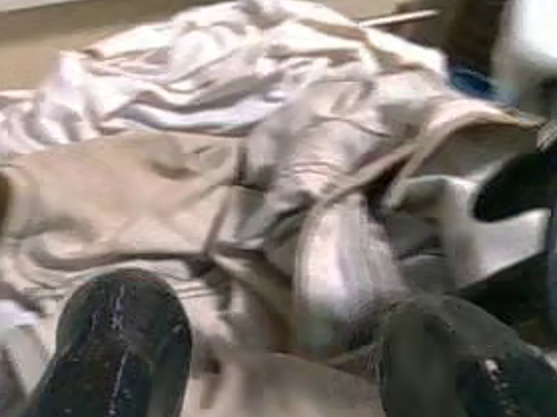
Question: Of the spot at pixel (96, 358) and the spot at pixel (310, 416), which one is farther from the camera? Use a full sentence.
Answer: Of the spot at pixel (310, 416) and the spot at pixel (96, 358), the more distant from the viewpoint is the spot at pixel (310, 416).

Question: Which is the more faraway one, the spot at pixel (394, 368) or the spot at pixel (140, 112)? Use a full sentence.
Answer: In this photo, of the spot at pixel (394, 368) and the spot at pixel (140, 112), the more distant one is the spot at pixel (140, 112).

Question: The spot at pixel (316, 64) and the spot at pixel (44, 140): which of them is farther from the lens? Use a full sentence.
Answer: Seen from the camera, of the spot at pixel (316, 64) and the spot at pixel (44, 140) the further one is the spot at pixel (316, 64).

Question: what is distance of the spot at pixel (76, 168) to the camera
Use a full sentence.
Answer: In camera coordinates, the spot at pixel (76, 168) has a depth of 40.2 cm.

